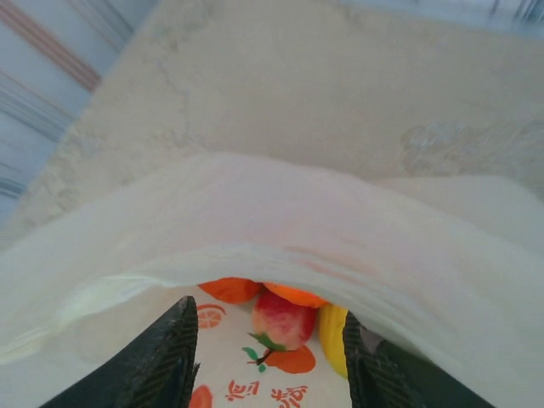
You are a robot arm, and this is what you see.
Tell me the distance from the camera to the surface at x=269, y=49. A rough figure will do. 17 in
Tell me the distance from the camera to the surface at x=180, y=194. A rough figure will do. 16 in
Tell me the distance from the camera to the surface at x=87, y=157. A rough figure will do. 19 in
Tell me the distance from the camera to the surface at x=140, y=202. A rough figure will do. 17 in
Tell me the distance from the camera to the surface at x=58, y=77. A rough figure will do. 21 in
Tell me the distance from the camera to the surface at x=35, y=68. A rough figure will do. 20 in
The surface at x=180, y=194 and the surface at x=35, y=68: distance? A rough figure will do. 13 in
